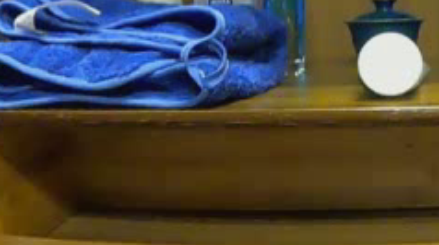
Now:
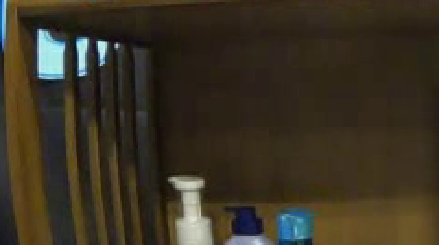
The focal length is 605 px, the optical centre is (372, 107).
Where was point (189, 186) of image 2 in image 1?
out of view
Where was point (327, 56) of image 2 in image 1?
out of view
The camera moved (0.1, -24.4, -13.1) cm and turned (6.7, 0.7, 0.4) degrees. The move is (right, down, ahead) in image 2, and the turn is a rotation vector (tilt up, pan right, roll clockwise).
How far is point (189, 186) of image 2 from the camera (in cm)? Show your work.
In image 1: out of view, so can't triangulate
Estimated depth: about 64.3 cm
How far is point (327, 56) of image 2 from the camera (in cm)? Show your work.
In image 1: out of view, so can't triangulate
Estimated depth: about 77.7 cm
